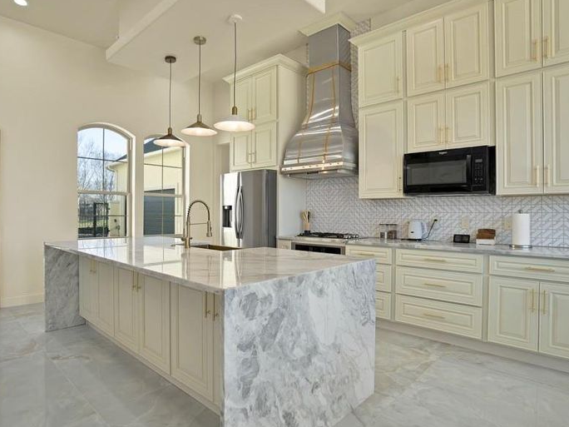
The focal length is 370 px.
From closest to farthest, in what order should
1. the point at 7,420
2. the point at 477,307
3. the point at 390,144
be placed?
the point at 7,420, the point at 477,307, the point at 390,144

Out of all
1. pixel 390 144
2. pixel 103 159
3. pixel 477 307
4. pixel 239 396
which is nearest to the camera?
pixel 239 396

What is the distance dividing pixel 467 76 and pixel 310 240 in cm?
222

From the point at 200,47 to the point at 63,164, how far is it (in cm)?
270

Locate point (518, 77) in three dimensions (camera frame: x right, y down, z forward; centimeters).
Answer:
(195, -114, 322)

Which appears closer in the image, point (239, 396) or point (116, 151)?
point (239, 396)

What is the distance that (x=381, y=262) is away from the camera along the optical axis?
148 inches

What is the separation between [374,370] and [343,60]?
11.6 ft

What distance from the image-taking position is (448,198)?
12.9ft

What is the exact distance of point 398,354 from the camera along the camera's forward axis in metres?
3.14

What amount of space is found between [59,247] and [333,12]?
12.7 feet

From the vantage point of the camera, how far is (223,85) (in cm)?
645

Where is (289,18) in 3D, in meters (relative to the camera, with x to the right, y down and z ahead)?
(0.04, -1.61, 3.02)

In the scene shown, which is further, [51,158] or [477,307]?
[51,158]

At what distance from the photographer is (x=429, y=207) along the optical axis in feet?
13.3

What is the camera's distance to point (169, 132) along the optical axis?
12.3 ft

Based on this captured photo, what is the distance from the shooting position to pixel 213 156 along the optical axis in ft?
21.6

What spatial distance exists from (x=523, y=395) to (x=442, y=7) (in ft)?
10.8

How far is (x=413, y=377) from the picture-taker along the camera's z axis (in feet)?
8.86

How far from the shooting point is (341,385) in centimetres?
212

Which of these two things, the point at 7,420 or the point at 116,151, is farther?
the point at 116,151

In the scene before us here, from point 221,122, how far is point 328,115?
75.8 inches

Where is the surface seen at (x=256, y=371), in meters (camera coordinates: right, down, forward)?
(-0.13, 0.70, 1.63)
